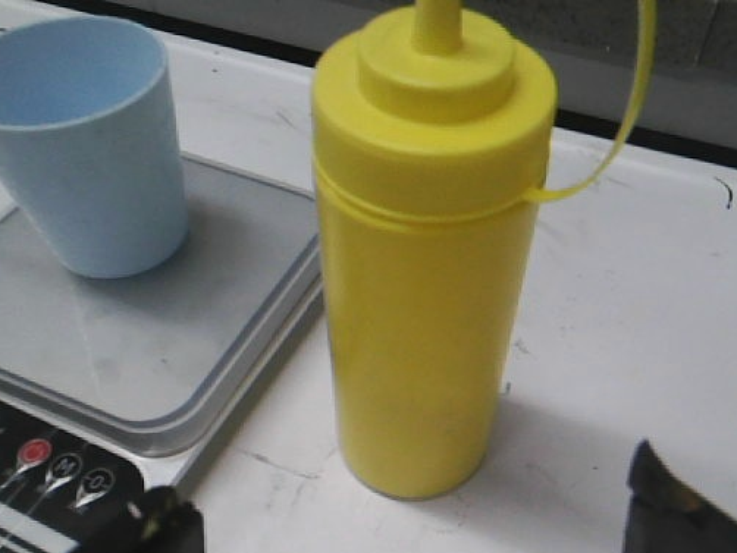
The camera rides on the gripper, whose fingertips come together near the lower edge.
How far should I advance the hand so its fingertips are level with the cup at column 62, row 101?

About 8.1in.

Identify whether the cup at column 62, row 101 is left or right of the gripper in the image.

Left.

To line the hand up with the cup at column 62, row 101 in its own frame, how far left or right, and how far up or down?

Left by 5.4in / up by 2.2in.

